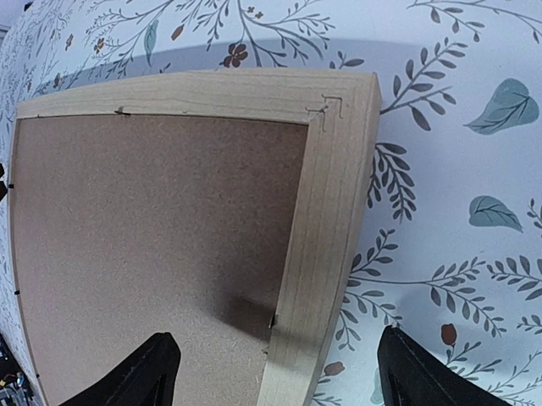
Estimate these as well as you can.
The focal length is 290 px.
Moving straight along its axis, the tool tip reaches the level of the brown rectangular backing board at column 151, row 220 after 4.8 cm.
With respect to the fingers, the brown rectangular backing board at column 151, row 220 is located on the left.
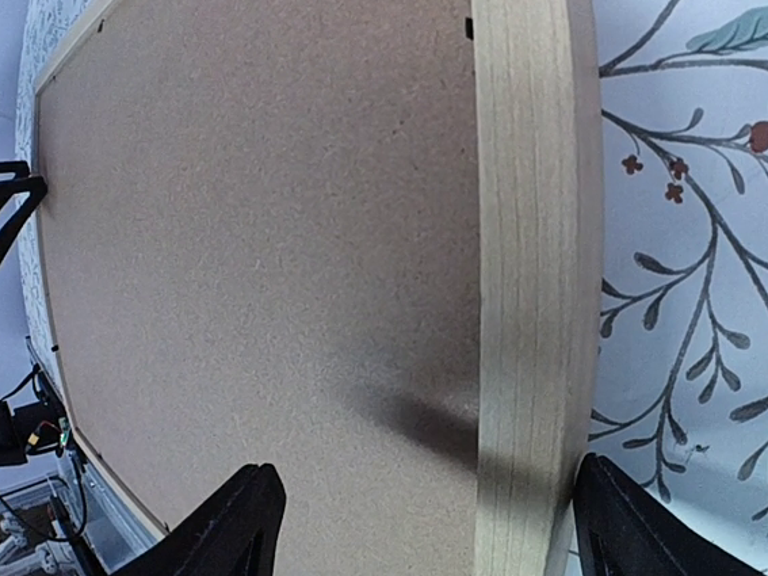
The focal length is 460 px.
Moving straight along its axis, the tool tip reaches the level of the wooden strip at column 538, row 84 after 2.0 cm.
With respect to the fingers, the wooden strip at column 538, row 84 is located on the right.
